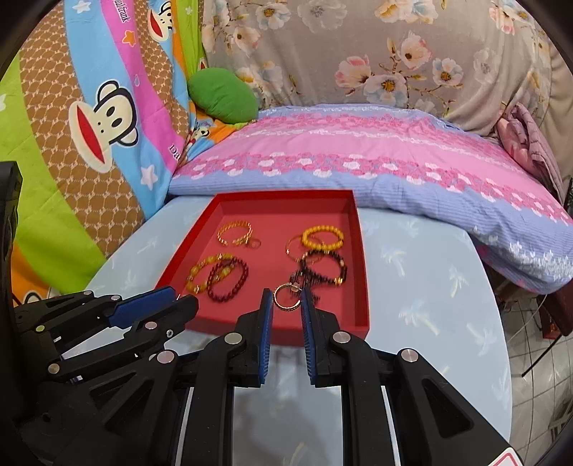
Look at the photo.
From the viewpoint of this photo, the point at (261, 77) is 89 centimetres away.
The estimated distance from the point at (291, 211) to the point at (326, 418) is 32 centimetres.
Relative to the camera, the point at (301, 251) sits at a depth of 32 centimetres.
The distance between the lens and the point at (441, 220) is 33 centimetres.
